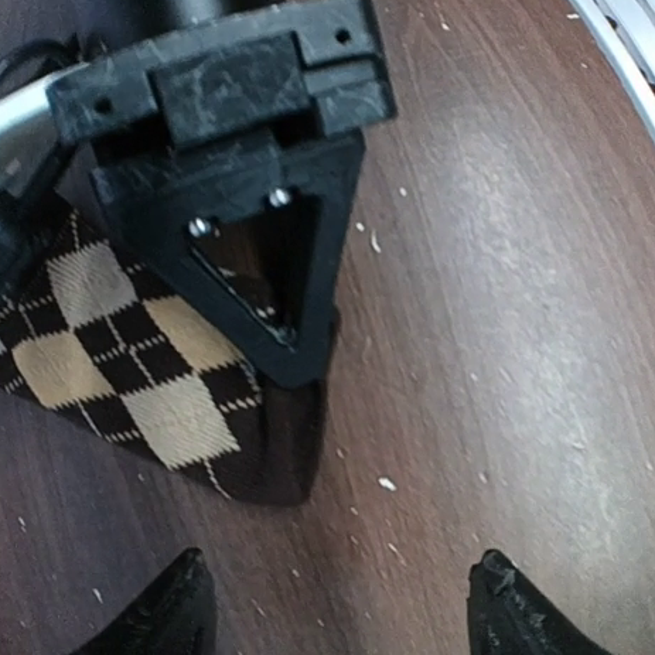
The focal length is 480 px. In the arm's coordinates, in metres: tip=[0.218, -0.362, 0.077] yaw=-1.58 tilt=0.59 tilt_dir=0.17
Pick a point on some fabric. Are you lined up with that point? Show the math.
Fabric: at (95, 343)
Going straight down, the gripper lands at: (363, 510)
Offset right in the image: about -0.107 m
Offset up in the image: about 0.059 m
Image right, in the arm's axes = (cos(yaw), sin(yaw)) = (cos(-1.58), sin(-1.58)) = (-0.009, -1.000)
Image up, in the arm's axes = (-sin(yaw), cos(yaw)) = (1.000, -0.009)
Move = offset right * image right + offset up * image up = -0.107 * (-0.009, -1.000) + 0.059 * (1.000, -0.009) = (0.060, 0.106) m
Goal = tip + move = (0.218, -0.362) + (0.060, 0.106) = (0.278, -0.256) m
Distance to move = sqrt(0.060^2 + 0.106^2) = 0.122 m
Lined up (within 0.02 m)? 0.122 >= 0.02, so no
